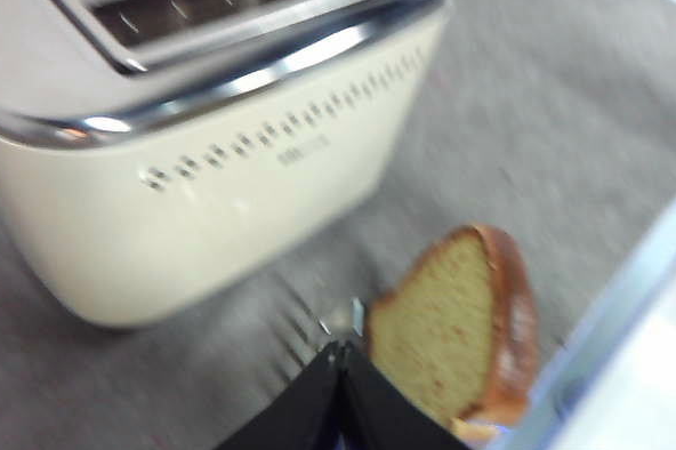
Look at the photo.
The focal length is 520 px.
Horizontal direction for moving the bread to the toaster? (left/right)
Left

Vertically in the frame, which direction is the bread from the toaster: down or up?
Down

